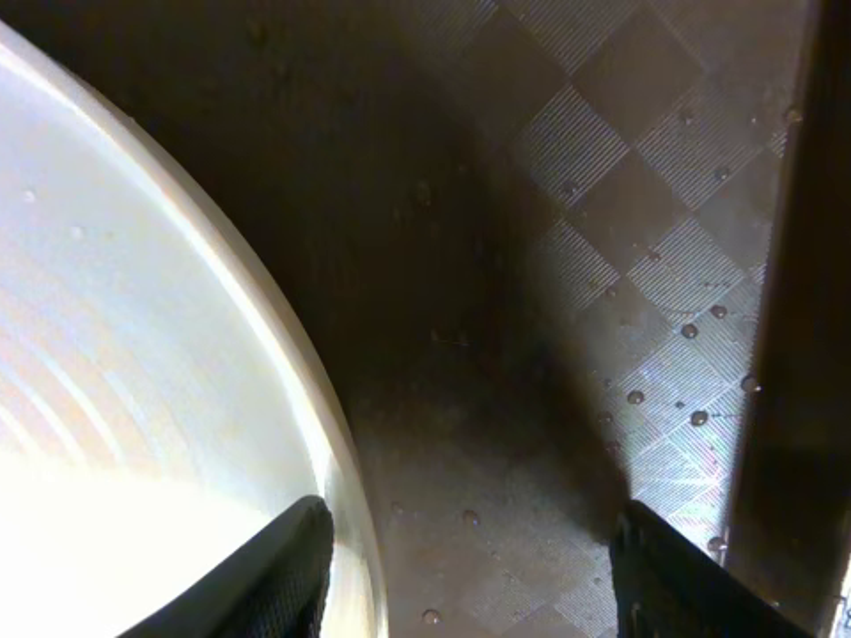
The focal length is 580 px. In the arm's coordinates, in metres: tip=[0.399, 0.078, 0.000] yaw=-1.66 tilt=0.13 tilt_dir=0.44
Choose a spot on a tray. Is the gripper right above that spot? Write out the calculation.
Tray: pixel (617, 195)
Where the gripper would land: (469, 504)
Error right in the image ≈ 0.021 m
Error up in the image ≈ 0.054 m
Image right, in the arm's axes = (cos(yaw), sin(yaw)) = (cos(-1.66), sin(-1.66)) = (-0.089, -0.996)
Image up, in the arm's axes = (-sin(yaw), cos(yaw)) = (0.996, -0.089)
Move = error right × image right + error up × image up = 0.021 × (-0.089, -0.996) + 0.054 × (0.996, -0.089) = (0.052, -0.026) m
Goal = tip + move = (0.399, 0.078) + (0.052, -0.026) = (0.451, 0.052) m
Distance to move = √(0.052² + (-0.026)²) = 0.058 m
Lined up (within 0.02 m)? 0.058 ≥ 0.02, so no
